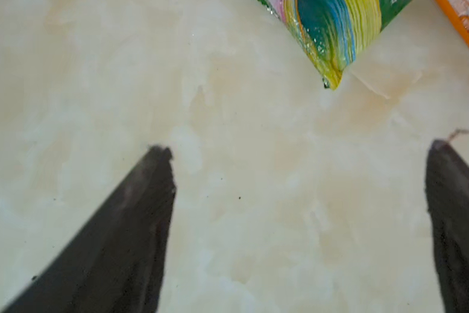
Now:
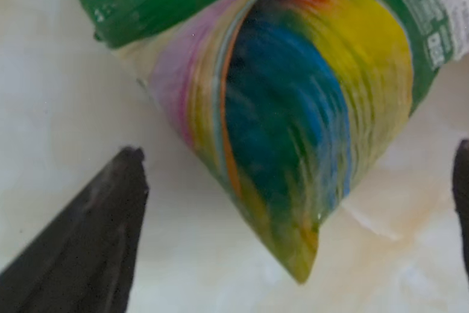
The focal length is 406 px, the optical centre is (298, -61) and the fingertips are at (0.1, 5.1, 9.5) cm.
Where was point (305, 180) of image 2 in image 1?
[331, 36]
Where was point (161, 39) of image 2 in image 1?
out of view
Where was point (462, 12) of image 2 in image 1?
out of view
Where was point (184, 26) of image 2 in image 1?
out of view
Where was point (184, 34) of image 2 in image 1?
out of view
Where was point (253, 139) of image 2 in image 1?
[308, 17]
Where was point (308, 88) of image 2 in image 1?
out of view
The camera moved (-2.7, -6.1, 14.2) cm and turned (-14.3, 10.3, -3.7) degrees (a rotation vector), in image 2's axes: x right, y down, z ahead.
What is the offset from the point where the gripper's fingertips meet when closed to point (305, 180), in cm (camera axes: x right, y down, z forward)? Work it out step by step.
Same point in image 1: (331, 36)
Lens distortion: small
Without the rotation = (331, 36) rotated by (14.3, -10.3, 3.7) degrees = (255, -68)
Disparity in y = -68 - 180 = -248 px
Pixels from centre = -68 - (-61) = -7 px
Depth = (focal length × move down - pixels from centre × move ahead) / disparity = (406 × (-6.1) - (-7) × 14.2) / (-248) = (-2476.6 - (-99.4)) / (-248) = -2377.2 / (-248) = 9.6 cm
Right of the camera ≈ 0.2 cm
Down from the camera ≈ 5.3 cm
Offset = (right, down, depth) - fingertips = (0.2, 5.3, 9.6) - (0.1, 5.1, 9.5) = (0.1, 0.2, 0.1) cm
If I closed now, would that point be between the fingertips? yes
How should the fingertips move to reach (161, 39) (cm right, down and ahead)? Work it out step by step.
Same point in image 1: out of view, so can't triangulate
Estimated depth ≈ 8.9 cm
Right of the camera ≈ -3.0 cm
Down from the camera ≈ 2.0 cm
Offset = (right, down, depth) - fingertips = (-3.0, 2.0, 8.9) - (0.1, 5.1, 9.5) = (-3.1, -3.1, -0.6) cm
If I closed now, would that point be between the fingertips? no
